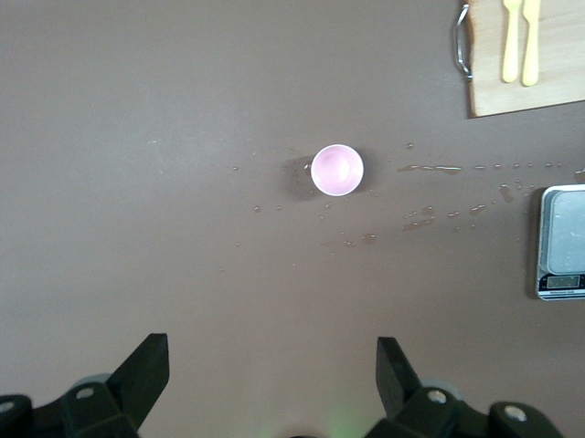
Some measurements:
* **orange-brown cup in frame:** no
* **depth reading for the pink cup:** 59.5 cm
